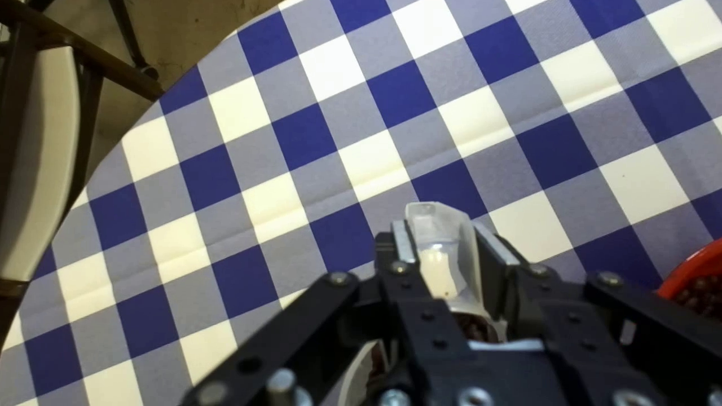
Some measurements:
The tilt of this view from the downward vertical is 13 degrees.
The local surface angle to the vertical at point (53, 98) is 84 degrees.
